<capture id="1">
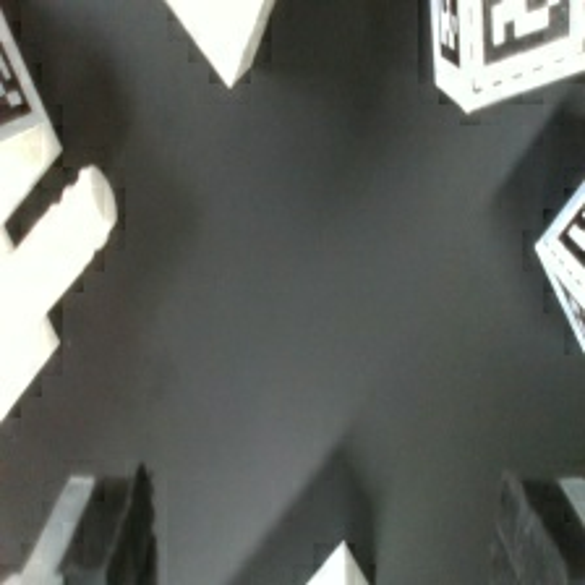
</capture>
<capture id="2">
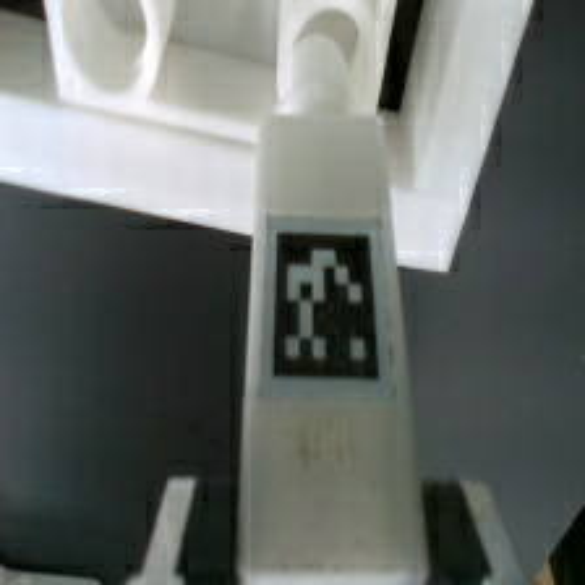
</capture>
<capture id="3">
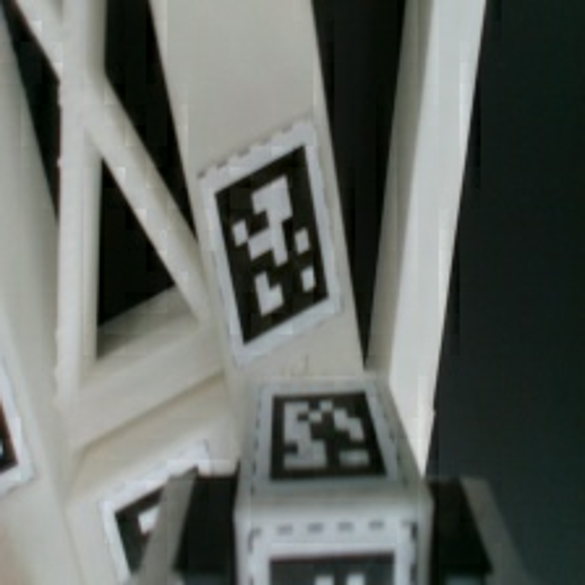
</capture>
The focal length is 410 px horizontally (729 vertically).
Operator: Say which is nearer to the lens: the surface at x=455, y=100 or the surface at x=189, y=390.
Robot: The surface at x=189, y=390.
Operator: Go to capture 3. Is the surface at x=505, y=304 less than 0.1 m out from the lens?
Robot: No.
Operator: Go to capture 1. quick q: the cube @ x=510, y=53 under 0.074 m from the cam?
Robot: No.
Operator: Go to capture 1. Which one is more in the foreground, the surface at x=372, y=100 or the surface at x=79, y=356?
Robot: The surface at x=372, y=100.
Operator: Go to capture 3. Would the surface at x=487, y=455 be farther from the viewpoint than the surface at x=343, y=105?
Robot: Yes.
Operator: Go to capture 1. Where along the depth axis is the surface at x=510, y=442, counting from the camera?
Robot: 0.159 m.
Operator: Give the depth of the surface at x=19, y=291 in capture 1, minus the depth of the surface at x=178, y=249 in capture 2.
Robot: -0.056 m.
